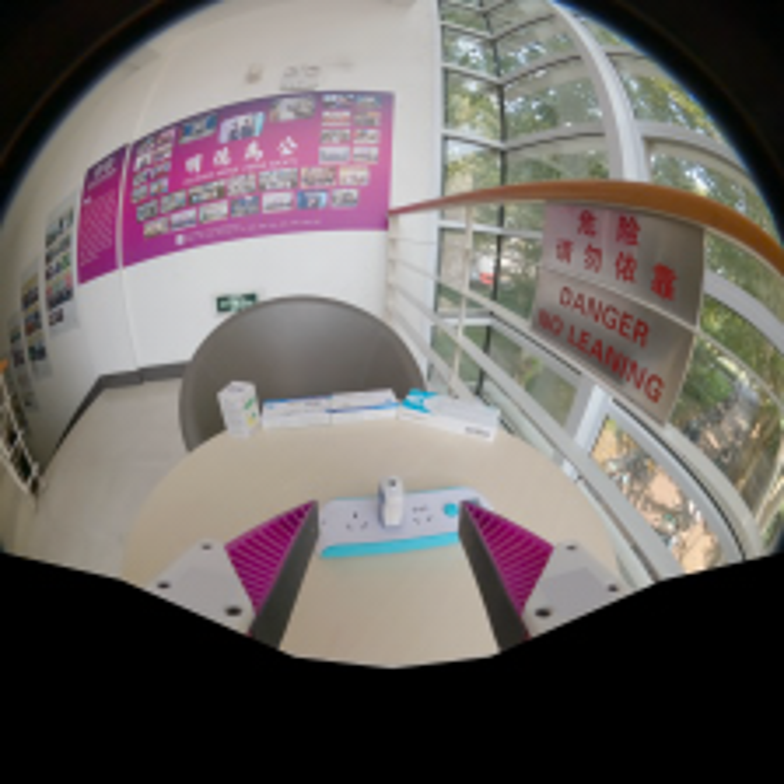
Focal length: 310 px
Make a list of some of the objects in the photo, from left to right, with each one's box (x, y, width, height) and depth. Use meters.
- gray chair: [178, 298, 246, 154], 1.044 m
- small white box: [217, 382, 42, 56], 0.408 m
- green exit sign: [217, 294, 42, 21], 1.978 m
- small white box: [262, 396, 67, 31], 0.484 m
- white power strip: [315, 486, 175, 70], 0.280 m
- small white box: [329, 388, 70, 36], 0.501 m
- white plug adapter: [378, 476, 28, 52], 0.262 m
- small white box: [399, 388, 101, 53], 0.468 m

